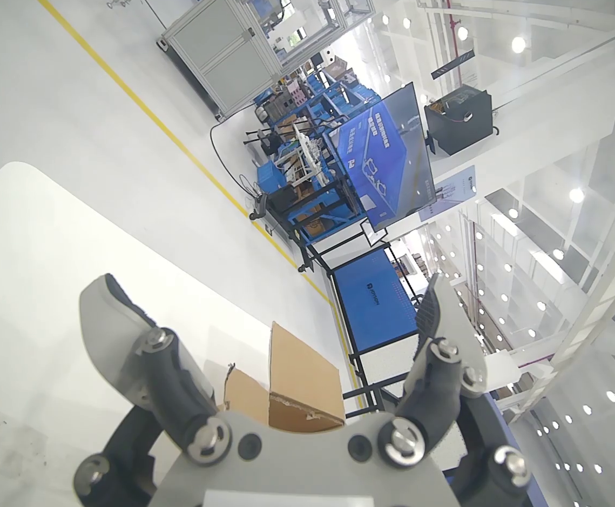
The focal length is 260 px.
Question: What's the distance to pixel [281, 142] from the camera position?
Answer: 4.04 metres

Question: Depth of pixel [374, 392] from the viewer?
Answer: 1.02 metres

Question: Camera-wise, pixel [530, 211] or pixel [548, 123], which is closer?
Answer: pixel [548, 123]

Question: Check which of pixel [232, 74] and pixel [499, 131] is farther from the camera.
Answer: pixel [499, 131]

Question: Checking: how far is pixel [570, 146] from my camera right now?
Answer: 3.30 metres

Question: Straight-line distance, pixel [374, 392] to pixel [548, 123]?
Answer: 4.18 metres

